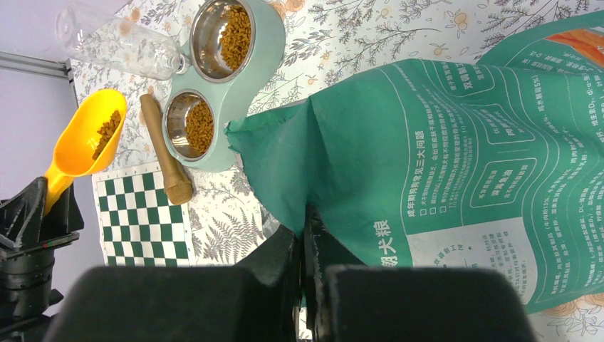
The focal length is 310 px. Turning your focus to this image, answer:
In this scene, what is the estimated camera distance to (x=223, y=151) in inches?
20.15

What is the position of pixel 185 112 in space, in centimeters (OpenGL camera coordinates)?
(-21.2, 11.0, -54.6)

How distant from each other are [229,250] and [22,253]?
0.287 metres

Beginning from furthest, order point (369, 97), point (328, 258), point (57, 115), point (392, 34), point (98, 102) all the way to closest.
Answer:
point (57, 115) → point (392, 34) → point (98, 102) → point (369, 97) → point (328, 258)

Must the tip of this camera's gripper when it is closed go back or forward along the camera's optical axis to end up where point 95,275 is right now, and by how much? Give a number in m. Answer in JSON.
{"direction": "back", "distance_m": 0.115}

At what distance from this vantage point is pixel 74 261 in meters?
0.777

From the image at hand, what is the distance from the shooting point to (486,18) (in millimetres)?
354

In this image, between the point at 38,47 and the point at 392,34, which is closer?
the point at 392,34

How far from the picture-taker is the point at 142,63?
0.451 meters

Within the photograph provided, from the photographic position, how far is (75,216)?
15.82 inches

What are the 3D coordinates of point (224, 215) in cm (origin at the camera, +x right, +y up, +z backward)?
(-14.9, -7.5, -56.6)

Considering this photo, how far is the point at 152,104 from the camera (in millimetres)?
613

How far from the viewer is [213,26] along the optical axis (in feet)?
1.653

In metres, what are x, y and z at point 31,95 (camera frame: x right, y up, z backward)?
(-0.689, 0.199, -0.768)

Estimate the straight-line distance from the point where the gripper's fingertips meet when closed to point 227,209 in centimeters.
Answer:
43.7

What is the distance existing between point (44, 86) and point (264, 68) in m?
0.701

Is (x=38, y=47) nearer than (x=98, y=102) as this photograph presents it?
No

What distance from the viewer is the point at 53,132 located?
0.794m

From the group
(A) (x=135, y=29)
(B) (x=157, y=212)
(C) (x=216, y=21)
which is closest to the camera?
(A) (x=135, y=29)

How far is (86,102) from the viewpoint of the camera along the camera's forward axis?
1.094 ft

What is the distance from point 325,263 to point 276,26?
462 millimetres

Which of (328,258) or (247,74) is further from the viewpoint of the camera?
(247,74)

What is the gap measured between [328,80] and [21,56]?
31.56 inches

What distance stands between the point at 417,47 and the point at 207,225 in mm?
463

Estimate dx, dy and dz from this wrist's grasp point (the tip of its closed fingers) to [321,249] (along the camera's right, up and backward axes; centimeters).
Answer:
(0.6, -0.4, 5.9)

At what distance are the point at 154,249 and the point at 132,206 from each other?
11.3cm

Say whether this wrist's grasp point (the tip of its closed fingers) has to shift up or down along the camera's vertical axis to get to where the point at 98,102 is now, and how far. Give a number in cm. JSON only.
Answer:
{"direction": "up", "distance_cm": 9.8}
